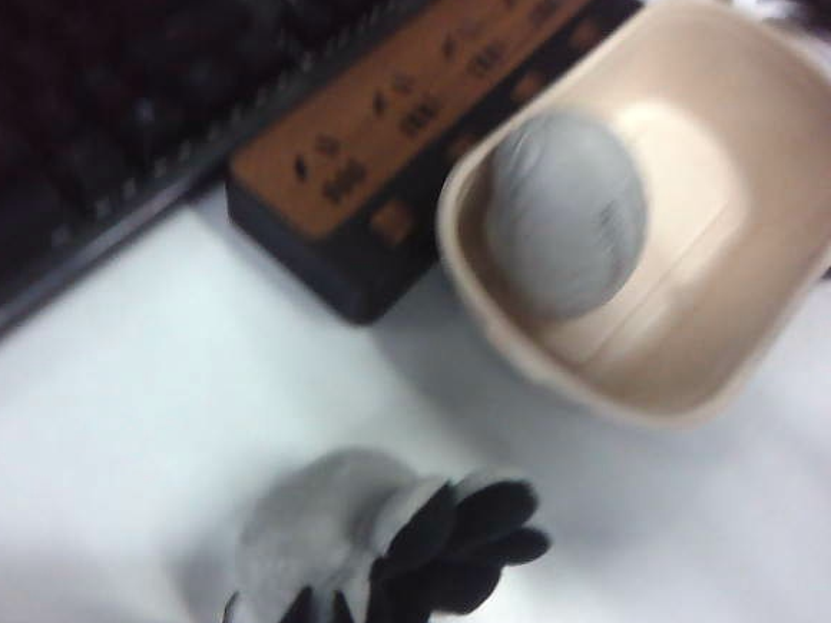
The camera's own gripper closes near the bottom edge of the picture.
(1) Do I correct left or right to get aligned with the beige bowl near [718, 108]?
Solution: Right.
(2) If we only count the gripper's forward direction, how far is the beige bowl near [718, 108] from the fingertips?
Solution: 24.0 cm.
